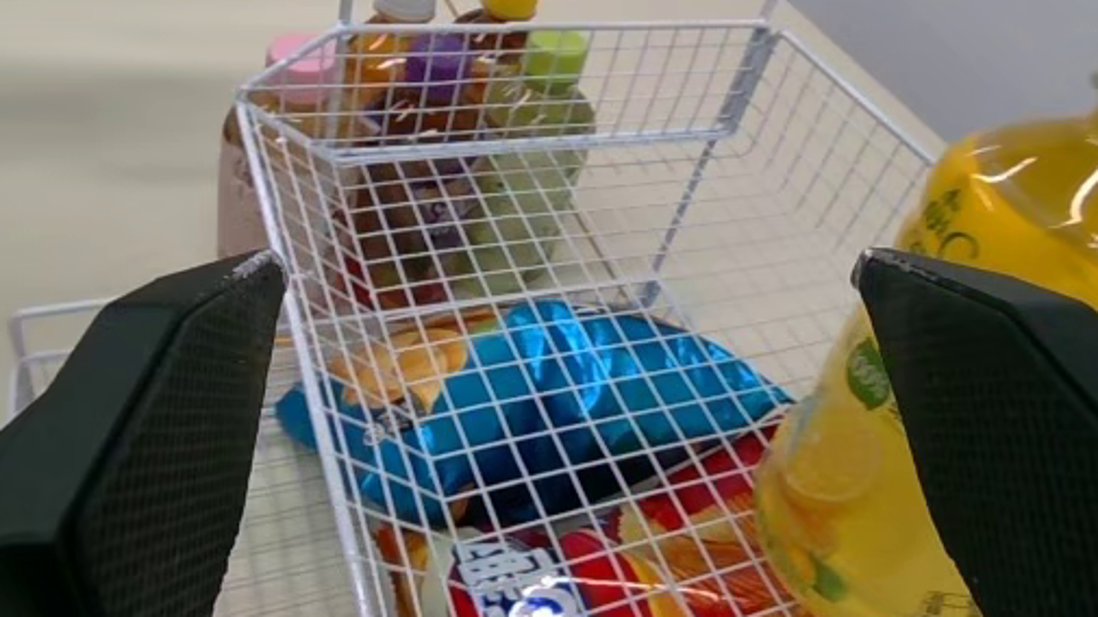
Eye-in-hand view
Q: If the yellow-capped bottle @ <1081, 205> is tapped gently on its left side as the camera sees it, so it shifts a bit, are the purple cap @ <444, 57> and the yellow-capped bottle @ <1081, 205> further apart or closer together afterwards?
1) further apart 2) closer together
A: 1)
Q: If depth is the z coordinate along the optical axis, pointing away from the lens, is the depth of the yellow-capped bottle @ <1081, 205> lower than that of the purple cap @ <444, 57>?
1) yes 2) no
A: 1)
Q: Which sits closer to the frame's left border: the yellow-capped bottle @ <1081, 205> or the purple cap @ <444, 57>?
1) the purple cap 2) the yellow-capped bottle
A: 1)
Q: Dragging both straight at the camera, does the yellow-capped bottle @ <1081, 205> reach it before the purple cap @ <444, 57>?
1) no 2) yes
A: 2)
